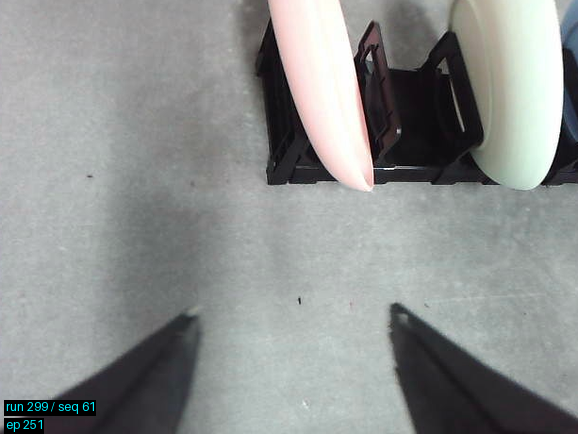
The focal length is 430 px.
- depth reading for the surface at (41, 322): 27.8 cm
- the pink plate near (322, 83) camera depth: 22.7 cm
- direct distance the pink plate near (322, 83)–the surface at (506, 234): 27.1 cm
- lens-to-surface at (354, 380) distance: 32.0 cm
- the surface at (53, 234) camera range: 29.7 cm
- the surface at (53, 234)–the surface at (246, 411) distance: 17.9 cm
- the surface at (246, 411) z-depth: 29.3 cm
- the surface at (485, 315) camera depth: 36.5 cm
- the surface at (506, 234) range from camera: 40.2 cm
